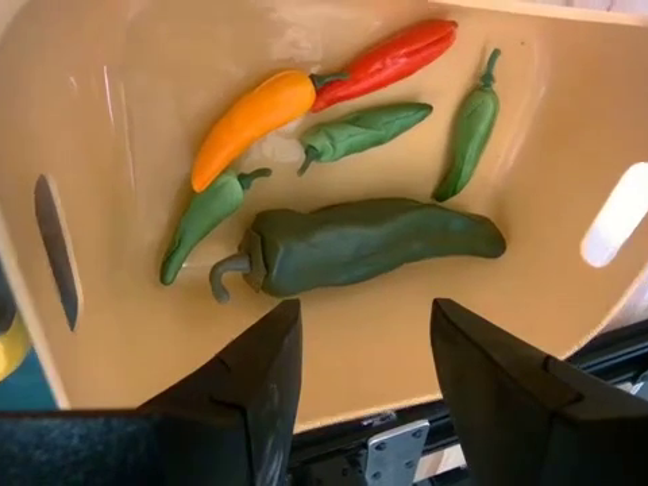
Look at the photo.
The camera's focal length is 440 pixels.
(1) Would the yellow-orange bin @ (49, 122) be on the right or left hand side of a person facing the camera head-on?
Solution: right
(2) Say someone nudges the yellow-orange bin @ (49, 122) straight toward the middle of the picture. Would it slide left or right?
Solution: right
